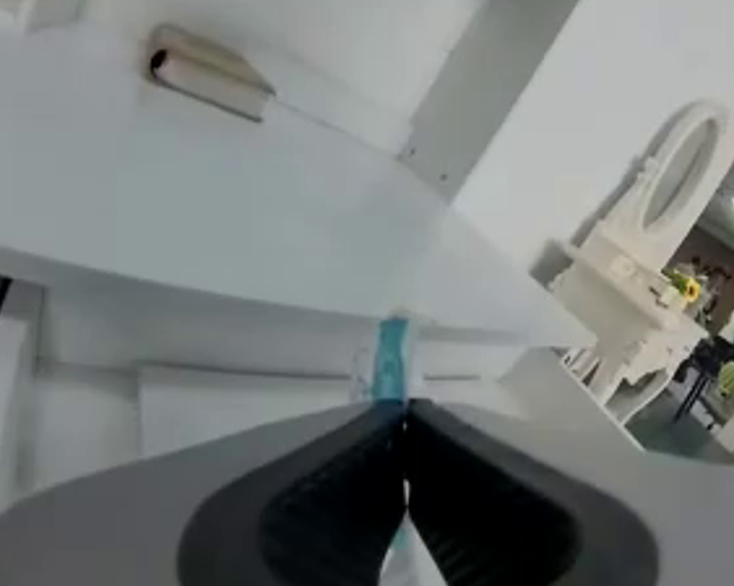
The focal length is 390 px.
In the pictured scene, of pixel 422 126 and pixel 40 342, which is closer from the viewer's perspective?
pixel 40 342

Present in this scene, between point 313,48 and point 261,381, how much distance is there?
0.64 m

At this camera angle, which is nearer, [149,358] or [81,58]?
[149,358]

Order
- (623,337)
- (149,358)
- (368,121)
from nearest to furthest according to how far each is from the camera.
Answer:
(149,358)
(368,121)
(623,337)

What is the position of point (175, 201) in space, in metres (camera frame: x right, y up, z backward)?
(-0.120, 0.053, -0.229)

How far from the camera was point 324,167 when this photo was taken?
46.7cm

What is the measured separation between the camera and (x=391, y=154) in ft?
2.75

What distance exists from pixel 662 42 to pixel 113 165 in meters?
1.47

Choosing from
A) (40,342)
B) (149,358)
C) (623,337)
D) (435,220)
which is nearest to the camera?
(40,342)

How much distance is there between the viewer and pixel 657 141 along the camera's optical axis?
1.20 m

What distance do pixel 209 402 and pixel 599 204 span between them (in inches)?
57.79

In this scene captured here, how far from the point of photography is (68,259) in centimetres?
14.8

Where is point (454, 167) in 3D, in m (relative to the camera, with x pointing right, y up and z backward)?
(0.168, 0.238, -0.714)

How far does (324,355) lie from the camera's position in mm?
331

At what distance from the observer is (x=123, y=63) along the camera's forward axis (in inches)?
15.13

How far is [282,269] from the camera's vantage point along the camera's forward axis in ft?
0.76

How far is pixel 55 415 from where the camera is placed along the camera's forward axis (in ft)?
0.67

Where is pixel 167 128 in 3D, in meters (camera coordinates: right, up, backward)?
(-0.180, 0.139, -0.310)

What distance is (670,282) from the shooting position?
1515 mm

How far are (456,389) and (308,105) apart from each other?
573 mm

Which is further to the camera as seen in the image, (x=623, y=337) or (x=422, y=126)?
(x=623, y=337)

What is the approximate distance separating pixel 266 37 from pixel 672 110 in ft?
4.74

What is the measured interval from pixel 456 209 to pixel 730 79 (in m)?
1.65
